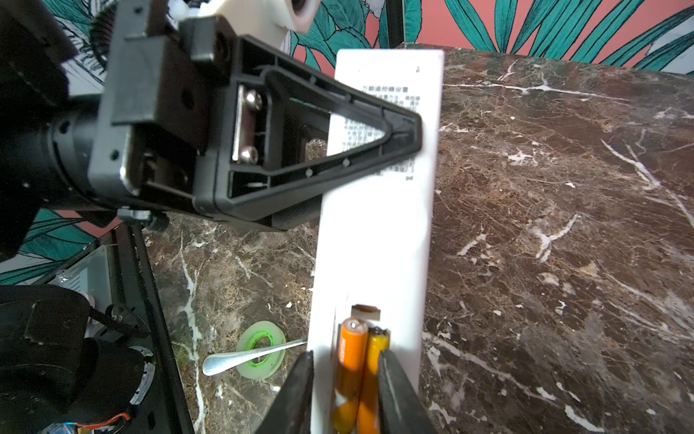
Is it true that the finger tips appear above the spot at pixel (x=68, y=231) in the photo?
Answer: No.
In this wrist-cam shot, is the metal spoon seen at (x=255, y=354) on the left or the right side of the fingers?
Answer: In the photo, the metal spoon seen at (x=255, y=354) is found to the left of the gripper.
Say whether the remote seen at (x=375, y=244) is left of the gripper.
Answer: no
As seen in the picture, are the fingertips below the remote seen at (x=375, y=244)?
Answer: Yes.
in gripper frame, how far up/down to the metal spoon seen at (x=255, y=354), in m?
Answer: The up/down offset of the metal spoon seen at (x=255, y=354) from the tool axis, in the gripper's frame, is 0.129 metres down.
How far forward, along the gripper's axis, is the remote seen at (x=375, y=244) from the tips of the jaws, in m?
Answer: The fingertips would come level with the remote seen at (x=375, y=244) after a forward move of 0.025 metres.
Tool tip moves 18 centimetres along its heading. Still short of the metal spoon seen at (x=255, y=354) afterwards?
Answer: no
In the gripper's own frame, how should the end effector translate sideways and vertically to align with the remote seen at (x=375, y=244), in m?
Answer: The in-plane displacement from the gripper axis to the remote seen at (x=375, y=244) amounts to 0.014 metres right and 0.035 metres up.
